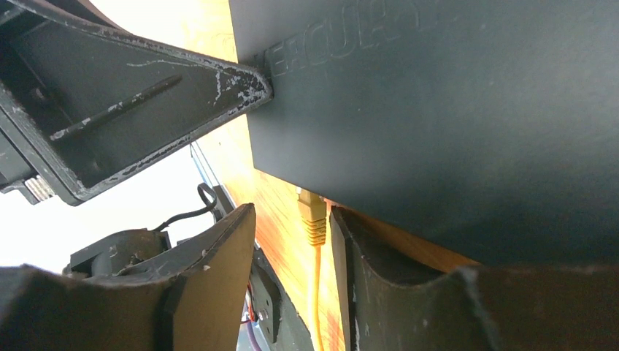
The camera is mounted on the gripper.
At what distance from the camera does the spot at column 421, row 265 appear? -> approximately 7.7 centimetres
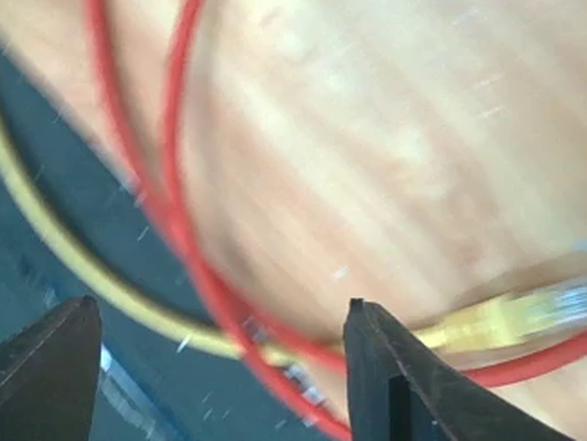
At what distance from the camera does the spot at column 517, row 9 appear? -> approximately 19.3 centimetres
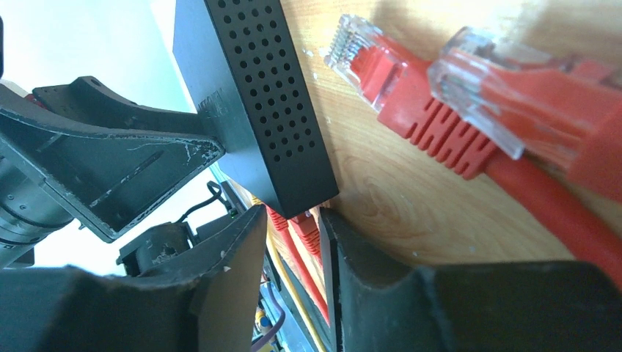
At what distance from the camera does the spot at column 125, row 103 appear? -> approximately 24.1 centimetres
